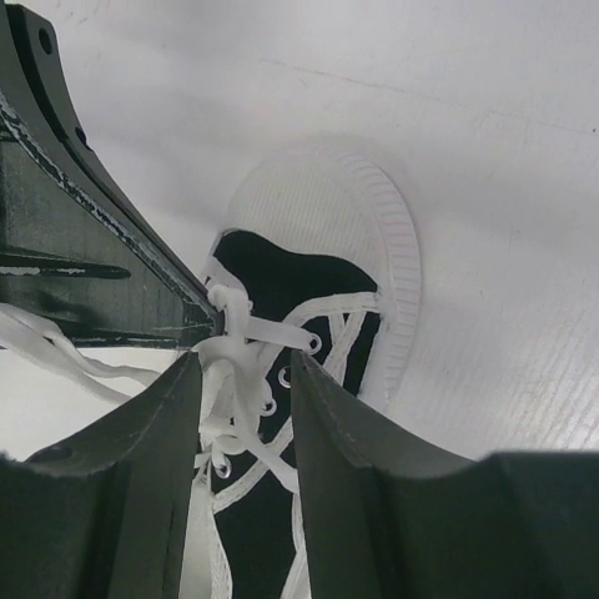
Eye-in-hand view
[request] Tell me whether the sneaker near (316, 246) sits left of the fingers. Yes or no?
[reply] no
[request] distance camera the sneaker near (316, 246)
[reply] 20.0 cm
